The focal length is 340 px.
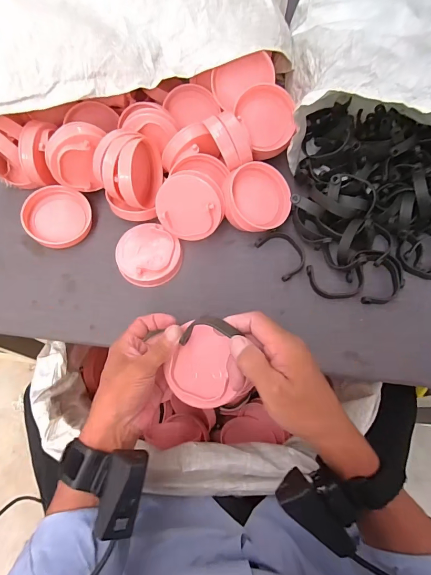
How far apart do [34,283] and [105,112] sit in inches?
11.84

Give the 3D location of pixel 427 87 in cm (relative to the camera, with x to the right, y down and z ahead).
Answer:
(28.1, -26.6, 45.0)

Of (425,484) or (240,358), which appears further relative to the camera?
(425,484)

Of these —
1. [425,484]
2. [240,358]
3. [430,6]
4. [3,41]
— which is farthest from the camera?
[425,484]

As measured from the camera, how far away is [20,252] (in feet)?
1.692

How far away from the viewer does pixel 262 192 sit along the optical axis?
51.0 cm

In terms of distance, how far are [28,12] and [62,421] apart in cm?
57.6

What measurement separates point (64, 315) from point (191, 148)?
302mm

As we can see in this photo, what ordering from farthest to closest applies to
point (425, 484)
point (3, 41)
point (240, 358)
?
point (425, 484)
point (3, 41)
point (240, 358)

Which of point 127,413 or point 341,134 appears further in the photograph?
point 341,134

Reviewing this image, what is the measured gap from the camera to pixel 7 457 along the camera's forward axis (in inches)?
41.29

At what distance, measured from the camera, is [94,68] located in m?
0.476

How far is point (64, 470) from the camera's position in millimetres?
307

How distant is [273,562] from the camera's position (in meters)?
0.399

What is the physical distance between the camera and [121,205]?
0.514 metres

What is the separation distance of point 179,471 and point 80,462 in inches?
7.39

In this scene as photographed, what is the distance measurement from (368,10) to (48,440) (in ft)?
2.809

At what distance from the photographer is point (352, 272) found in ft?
1.643

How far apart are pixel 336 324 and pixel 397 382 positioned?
110 millimetres

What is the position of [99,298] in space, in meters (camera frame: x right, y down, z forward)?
(-0.170, 0.016, 0.492)

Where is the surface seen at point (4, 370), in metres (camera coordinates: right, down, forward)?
(-0.739, 0.291, 1.175)

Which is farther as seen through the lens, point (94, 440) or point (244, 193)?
point (244, 193)

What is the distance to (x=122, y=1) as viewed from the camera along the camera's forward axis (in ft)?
1.650
